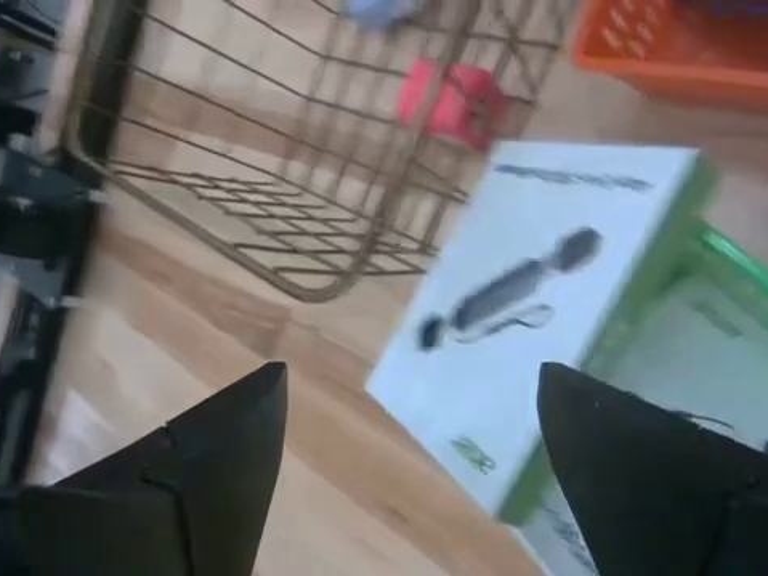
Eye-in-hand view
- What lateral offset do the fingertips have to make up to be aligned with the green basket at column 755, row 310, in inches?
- Right 4.9in
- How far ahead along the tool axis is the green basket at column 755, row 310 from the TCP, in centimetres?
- Around 7.0cm
